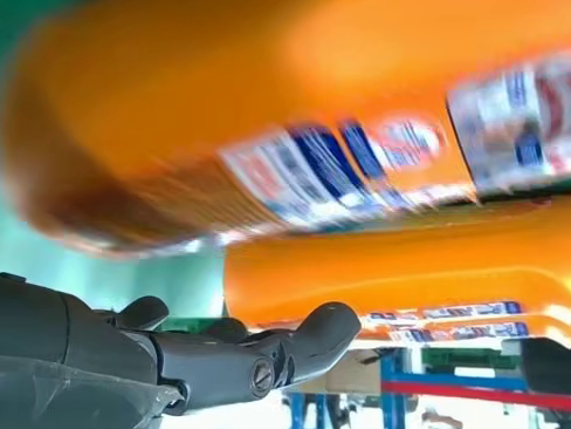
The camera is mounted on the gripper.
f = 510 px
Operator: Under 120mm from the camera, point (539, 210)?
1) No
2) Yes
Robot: 1)
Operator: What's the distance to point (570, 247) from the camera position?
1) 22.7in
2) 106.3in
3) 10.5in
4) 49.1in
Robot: 3)
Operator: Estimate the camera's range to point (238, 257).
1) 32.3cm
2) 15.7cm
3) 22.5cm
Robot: 1)
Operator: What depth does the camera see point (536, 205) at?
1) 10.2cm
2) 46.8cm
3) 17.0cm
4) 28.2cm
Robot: 4)
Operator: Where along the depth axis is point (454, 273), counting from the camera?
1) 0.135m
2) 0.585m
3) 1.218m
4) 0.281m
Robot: 4)
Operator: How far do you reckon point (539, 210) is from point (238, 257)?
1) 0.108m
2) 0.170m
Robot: 2)
